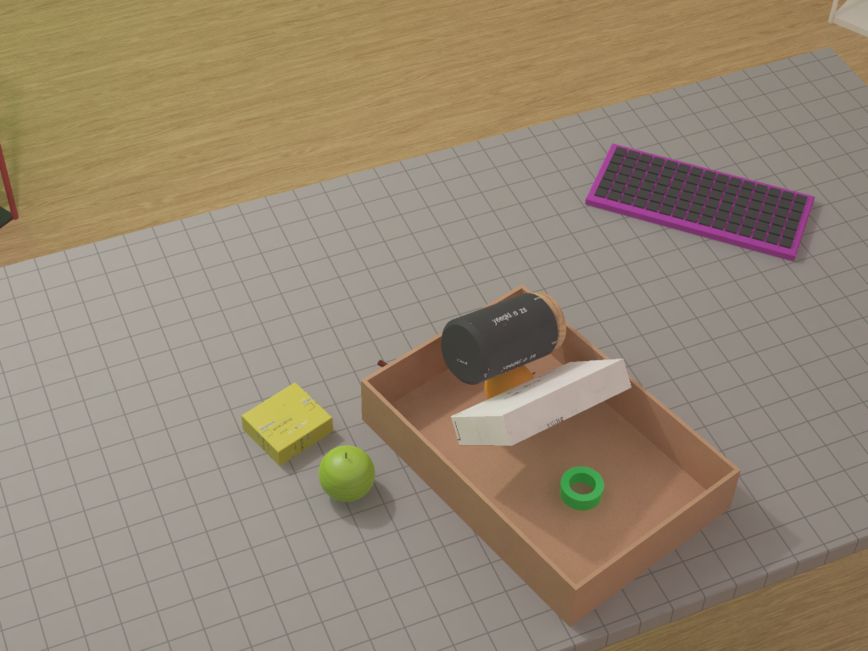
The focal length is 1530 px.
> Let me check the distance from the keyboard seen at (701,202) to the jar seen at (503,336).
a) 0.50 m
b) 0.28 m
a)
> If you stretched a string from the spot at pixel (513,630) straight to the box seen at (287,424), how long would it be?
a) 0.59 m
b) 0.24 m
c) 0.38 m
c)
> Is the box seen at (287,424) more remote from the camera than the keyboard seen at (701,202)?
a) Yes
b) No
b)
> From the camera, how far is the jar seen at (503,336)?
a) 1.80 m
b) 0.89 m
a)
> Estimate depth: the spot at pixel (513,630).
a) 0.80 m
b) 1.70 m
c) 3.63 m
d) 0.37 m
b)
> Quick one: the spot at pixel (621,154) nearer the lens than the spot at pixel (606,102)?
a) No
b) Yes
b)
> What is the distance between the spot at pixel (516,336) and the spot at pixel (767,99), measured point to point?
a) 0.20 m
b) 0.76 m
c) 0.39 m
d) 1.48 m
b)
> depth from camera for the spot at pixel (516,336)
a) 8.64 m
b) 1.81 m
c) 3.95 m
d) 18.87 m
b)
